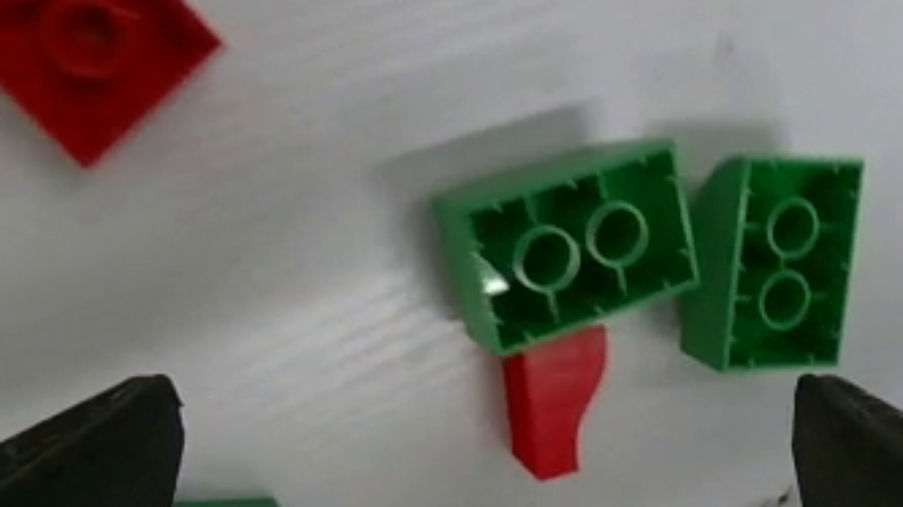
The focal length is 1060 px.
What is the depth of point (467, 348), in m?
0.232
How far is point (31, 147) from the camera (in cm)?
19.1
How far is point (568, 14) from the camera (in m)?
0.223
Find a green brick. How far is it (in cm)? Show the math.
Location: (576, 239)
Edges: (451, 280), (684, 208)
Size in the image = √((684 - 451)² + (280 - 208)²) = 244 px
True size ≈ 5.0 cm
Distance = focal length × true size / size in the image = 1060 × 5.0 / 244 = 21.7 cm
